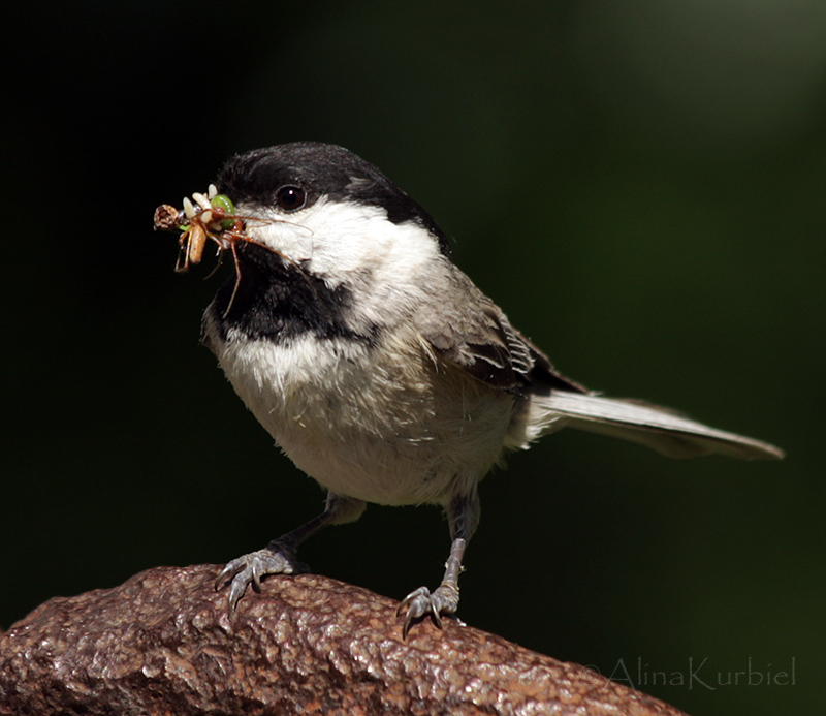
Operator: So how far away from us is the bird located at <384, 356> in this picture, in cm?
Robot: 22
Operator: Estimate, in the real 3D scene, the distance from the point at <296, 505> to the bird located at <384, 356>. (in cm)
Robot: 11
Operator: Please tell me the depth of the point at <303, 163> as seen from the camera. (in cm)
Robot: 22
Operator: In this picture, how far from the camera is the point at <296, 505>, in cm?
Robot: 32
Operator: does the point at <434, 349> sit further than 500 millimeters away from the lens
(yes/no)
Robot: no
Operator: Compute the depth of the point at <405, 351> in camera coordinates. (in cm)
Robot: 22
